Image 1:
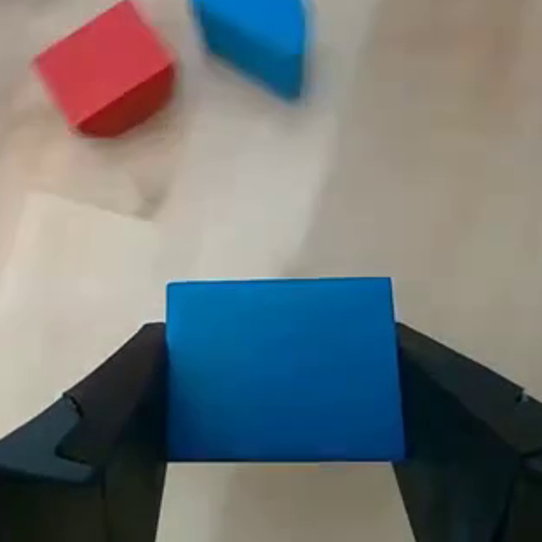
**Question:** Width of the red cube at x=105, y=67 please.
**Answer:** 3.7 cm.

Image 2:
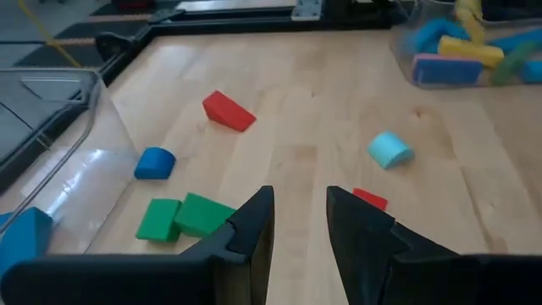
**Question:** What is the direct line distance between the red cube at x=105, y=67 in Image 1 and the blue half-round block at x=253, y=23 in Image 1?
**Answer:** 4.7 cm.

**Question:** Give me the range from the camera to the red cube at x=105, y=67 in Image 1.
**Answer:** 17.3 cm.

